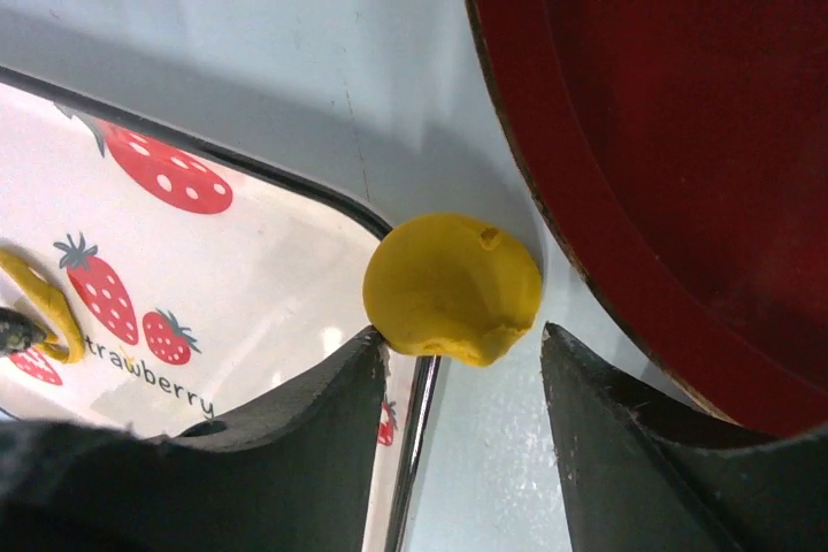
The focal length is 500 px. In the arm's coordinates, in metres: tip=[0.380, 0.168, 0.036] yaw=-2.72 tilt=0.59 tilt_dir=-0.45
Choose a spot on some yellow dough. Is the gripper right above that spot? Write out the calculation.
Yellow dough: at (452, 282)
Spot straight below the gripper: (463, 335)
Gap right in the image ≈ -0.002 m
Gap up in the image ≈ 0.017 m
Image right, in the arm's axes = (cos(yaw), sin(yaw)) = (cos(-2.72), sin(-2.72)) = (-0.912, -0.409)
Image up, in the arm's axes = (-sin(yaw), cos(yaw)) = (0.409, -0.912)
Move = gap right × image right + gap up × image up = -0.002 × (-0.912, -0.409) + 0.017 × (0.409, -0.912) = (0.009, -0.015) m
Goal = tip + move = (0.380, 0.168) + (0.009, -0.015) = (0.389, 0.153) m
Distance to move = √(0.009² + (-0.015)²) = 0.017 m
Lined up (within 0.02 m)? 0.017 < 0.02, so yes
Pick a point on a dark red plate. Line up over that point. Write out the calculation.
Dark red plate: at (727, 127)
Spot straight below the gripper: (463, 335)
Gap right in the image ≈ 0.061 m
Gap up in the image ≈ 0.062 m
Image right, in the arm's axes = (cos(yaw), sin(yaw)) = (cos(-2.72), sin(-2.72)) = (-0.912, -0.409)
Image up, in the arm's axes = (-sin(yaw), cos(yaw)) = (0.409, -0.912)
Move = gap right × image right + gap up × image up = 0.061 × (-0.912, -0.409) + 0.062 × (0.409, -0.912) = (-0.030, -0.081) m
Goal = tip + move = (0.380, 0.168) + (-0.030, -0.081) = (0.350, 0.087) m
Distance to move = √((-0.030)² + (-0.081)²) = 0.086 m
Lined up already (within 0.02 m)? 0.086 ≥ 0.02, so no
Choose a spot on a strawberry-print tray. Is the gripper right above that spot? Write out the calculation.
Strawberry-print tray: at (205, 265)
Spot straight below the gripper: (463, 335)
Gap right in the image ≈ -0.133 m
Gap up in the image ≈ -0.007 m, after correcting for the viewing angle (in raw pixels, the point is above the landing spot)
Image right, in the arm's axes = (cos(yaw), sin(yaw)) = (cos(-2.72), sin(-2.72)) = (-0.912, -0.409)
Image up, in the arm's axes = (-sin(yaw), cos(yaw)) = (0.409, -0.912)
Move = gap right × image right + gap up × image up = -0.133 × (-0.912, -0.409) + (-0.007) × (0.409, -0.912) = (0.118, 0.061) m
Goal = tip + move = (0.380, 0.168) + (0.118, 0.061) = (0.498, 0.229) m
Distance to move = √(0.118² + 0.061²) = 0.133 m
Lined up (within 0.02 m)? 0.133 ≥ 0.02, so no
